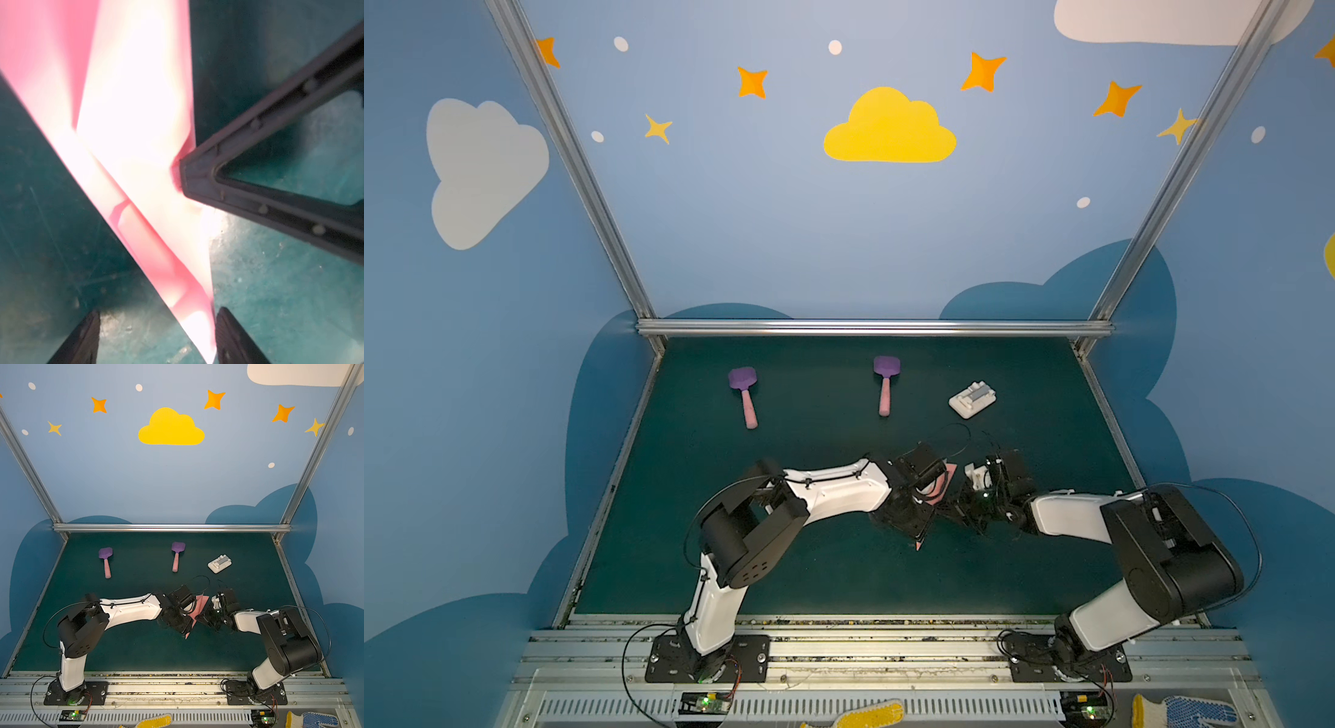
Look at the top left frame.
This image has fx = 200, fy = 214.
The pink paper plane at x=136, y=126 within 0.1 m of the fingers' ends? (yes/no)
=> Yes.
